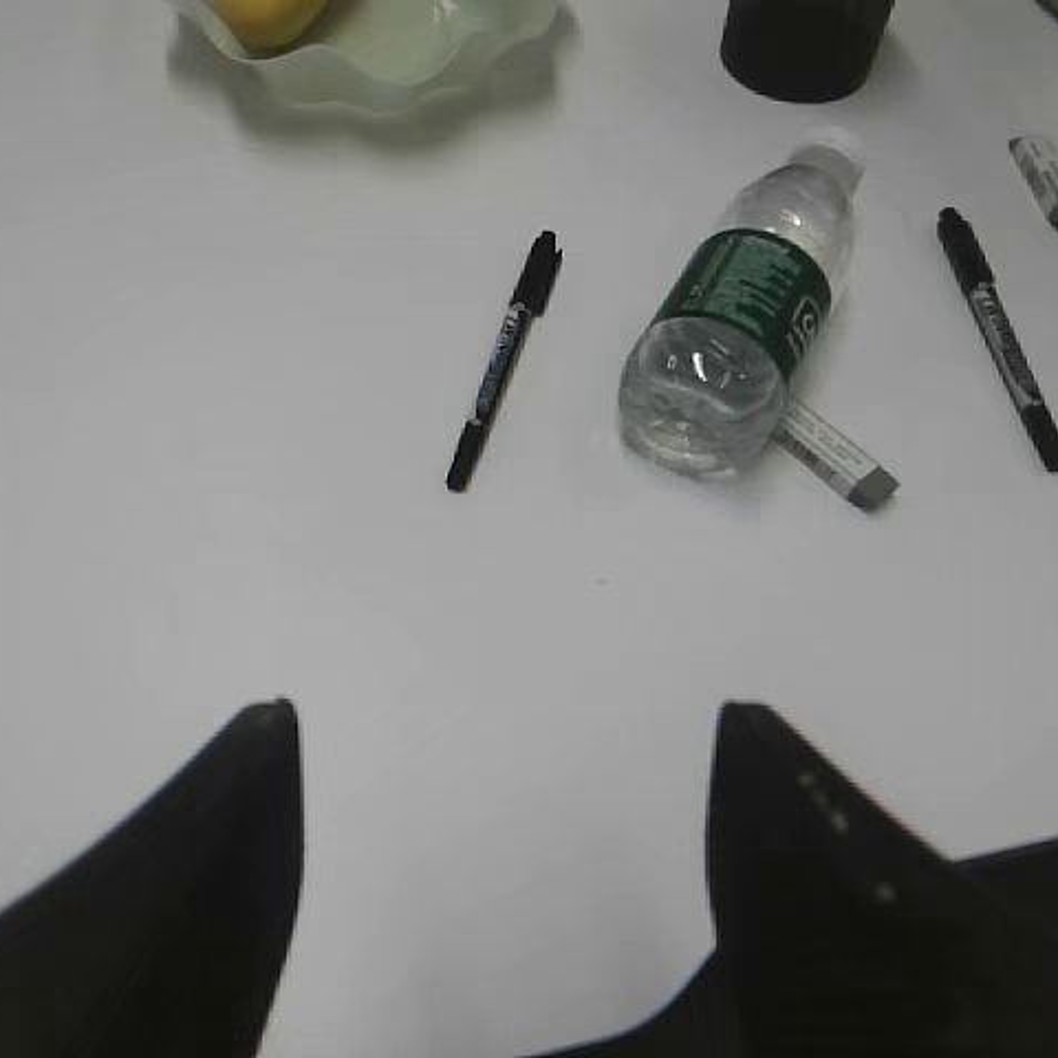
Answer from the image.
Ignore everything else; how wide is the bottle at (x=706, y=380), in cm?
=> Roughly 5.5 cm.
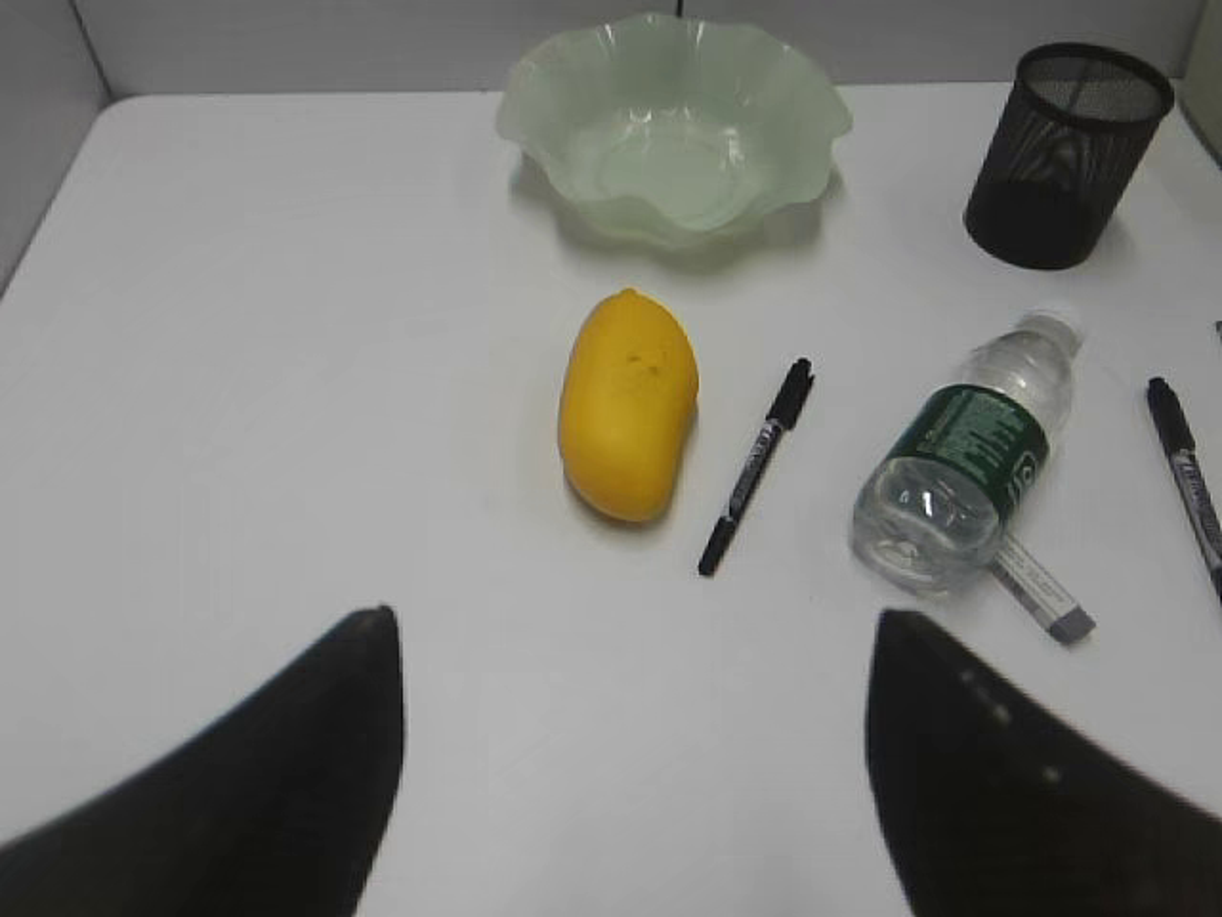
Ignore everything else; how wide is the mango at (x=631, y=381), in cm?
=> Roughly 6.2 cm.
